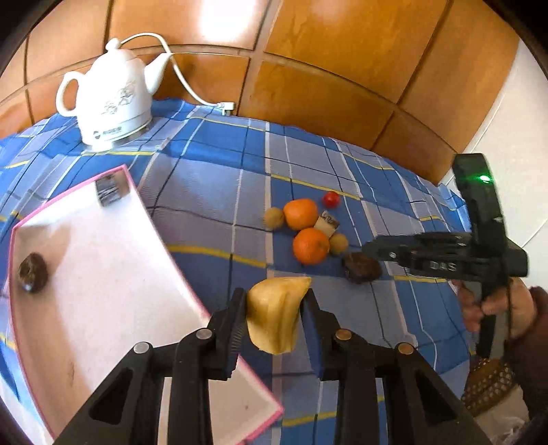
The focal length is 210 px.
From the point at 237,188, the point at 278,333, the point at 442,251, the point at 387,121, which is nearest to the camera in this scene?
the point at 278,333

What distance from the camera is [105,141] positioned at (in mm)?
244

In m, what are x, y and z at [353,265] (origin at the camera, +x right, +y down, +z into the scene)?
(0.090, 0.030, 0.220)

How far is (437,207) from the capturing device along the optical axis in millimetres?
472

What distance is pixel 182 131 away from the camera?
1.055 feet

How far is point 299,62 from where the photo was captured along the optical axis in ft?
1.117

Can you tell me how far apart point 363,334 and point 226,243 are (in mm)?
176

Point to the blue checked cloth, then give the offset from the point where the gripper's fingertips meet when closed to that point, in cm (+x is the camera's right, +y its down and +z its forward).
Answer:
(223, 178), offset (-6.7, -11.7, 14.4)

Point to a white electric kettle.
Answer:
(113,99)

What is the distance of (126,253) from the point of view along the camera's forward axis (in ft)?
0.561

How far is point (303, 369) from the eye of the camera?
155mm

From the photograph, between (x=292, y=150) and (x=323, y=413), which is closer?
(x=323, y=413)

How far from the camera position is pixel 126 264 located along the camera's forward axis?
0.165m

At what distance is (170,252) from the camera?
0.612ft

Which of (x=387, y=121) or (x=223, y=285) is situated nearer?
(x=223, y=285)

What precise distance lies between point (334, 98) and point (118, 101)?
0.459 metres

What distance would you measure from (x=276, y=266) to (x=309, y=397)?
0.135m

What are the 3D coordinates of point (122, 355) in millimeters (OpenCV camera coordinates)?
(-121, 95, 118)

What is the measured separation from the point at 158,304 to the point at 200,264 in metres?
0.055
